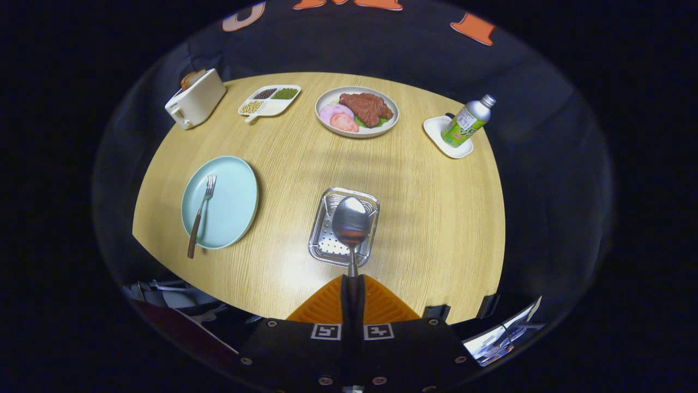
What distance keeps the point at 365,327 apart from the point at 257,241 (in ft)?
0.89

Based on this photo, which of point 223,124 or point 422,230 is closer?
point 422,230

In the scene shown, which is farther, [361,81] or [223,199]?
[361,81]

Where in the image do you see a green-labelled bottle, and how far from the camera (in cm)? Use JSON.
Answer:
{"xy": [468, 120], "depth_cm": 27.1}

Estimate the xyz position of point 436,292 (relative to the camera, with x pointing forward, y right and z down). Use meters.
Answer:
(0.277, 0.159, 0.195)

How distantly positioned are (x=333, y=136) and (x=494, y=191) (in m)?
0.43

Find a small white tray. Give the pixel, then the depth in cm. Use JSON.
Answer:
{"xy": [435, 134], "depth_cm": 37.4}

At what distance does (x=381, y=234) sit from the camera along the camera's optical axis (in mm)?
302

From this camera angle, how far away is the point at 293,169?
1.053ft

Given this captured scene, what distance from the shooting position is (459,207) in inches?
13.02

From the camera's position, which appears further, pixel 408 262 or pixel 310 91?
pixel 310 91

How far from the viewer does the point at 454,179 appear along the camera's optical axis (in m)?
0.35

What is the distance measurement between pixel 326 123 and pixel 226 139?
0.842 feet

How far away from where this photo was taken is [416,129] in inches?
14.98

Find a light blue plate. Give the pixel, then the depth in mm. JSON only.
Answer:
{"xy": [232, 203], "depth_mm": 282}

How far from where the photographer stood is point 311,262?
277 millimetres

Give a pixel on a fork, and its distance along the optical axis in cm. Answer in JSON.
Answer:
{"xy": [202, 209], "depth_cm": 26.7}

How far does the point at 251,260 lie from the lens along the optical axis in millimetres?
262

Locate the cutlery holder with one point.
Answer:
(325, 240)

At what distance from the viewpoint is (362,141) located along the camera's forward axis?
355 mm

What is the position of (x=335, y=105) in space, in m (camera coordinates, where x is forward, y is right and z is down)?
(0.355, -0.042, -0.264)

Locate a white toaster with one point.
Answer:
[195,100]

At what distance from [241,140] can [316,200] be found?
0.830 ft
